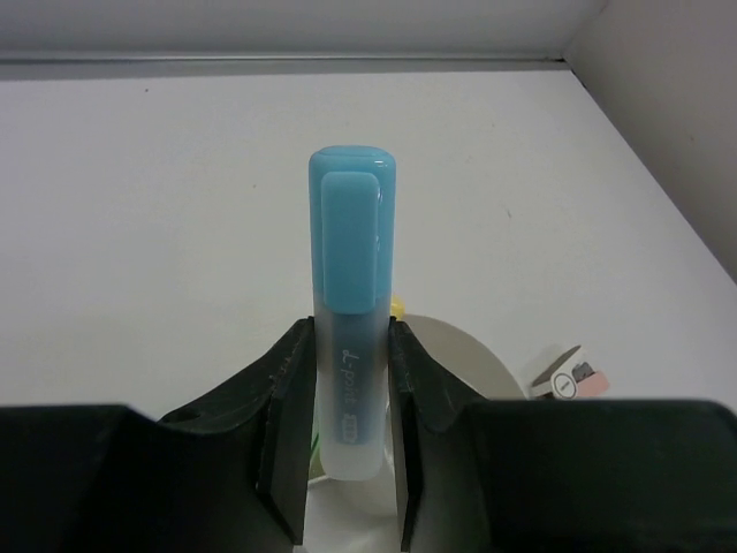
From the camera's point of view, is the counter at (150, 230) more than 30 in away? no
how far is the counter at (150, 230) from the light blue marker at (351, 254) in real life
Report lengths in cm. I'd say 27.4 cm.
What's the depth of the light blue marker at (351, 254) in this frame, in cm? 12.1 cm.
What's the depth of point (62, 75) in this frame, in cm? It's 38.3 cm away.
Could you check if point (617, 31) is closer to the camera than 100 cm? yes
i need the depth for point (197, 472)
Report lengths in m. Roughly 0.049 m.
